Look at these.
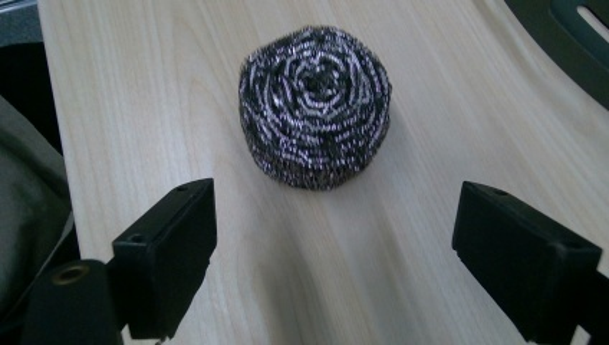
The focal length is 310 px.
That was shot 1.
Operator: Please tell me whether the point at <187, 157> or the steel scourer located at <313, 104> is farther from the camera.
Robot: The point at <187, 157>.
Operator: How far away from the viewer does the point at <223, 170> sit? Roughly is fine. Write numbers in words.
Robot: One hundred forty-three millimetres.
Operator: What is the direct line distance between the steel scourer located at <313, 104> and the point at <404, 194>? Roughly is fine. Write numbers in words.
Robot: Sixty-one millimetres.
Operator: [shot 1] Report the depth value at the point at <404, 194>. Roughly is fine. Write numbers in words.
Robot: One hundred thirty-seven millimetres.
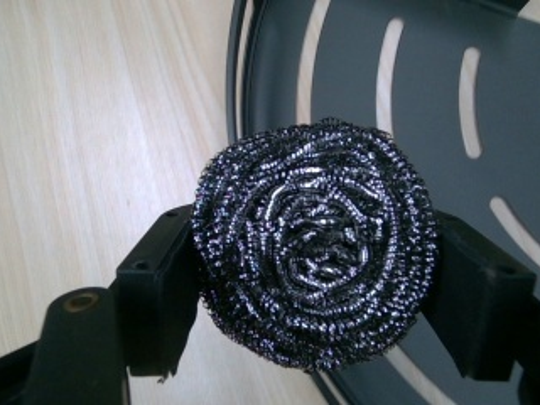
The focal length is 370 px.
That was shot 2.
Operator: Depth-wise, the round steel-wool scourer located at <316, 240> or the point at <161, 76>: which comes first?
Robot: The round steel-wool scourer located at <316, 240>.
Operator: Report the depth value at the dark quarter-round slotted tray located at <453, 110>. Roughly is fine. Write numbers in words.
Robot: One hundred eighty-one millimetres.
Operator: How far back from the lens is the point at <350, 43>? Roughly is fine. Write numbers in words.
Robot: One hundred eighty-nine millimetres.
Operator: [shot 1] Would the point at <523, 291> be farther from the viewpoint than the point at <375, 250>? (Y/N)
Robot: N.
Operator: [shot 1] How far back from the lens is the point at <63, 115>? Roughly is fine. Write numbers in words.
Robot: One hundred fifty-two millimetres.
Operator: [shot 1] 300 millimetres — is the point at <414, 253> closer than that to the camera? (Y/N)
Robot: Y.
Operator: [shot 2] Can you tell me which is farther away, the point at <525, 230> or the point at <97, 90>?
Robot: The point at <97, 90>.
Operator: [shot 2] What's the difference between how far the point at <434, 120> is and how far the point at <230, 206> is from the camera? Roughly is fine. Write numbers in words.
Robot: One hundred twelve millimetres.
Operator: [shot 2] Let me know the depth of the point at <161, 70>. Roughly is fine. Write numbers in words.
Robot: Two hundred one millimetres.
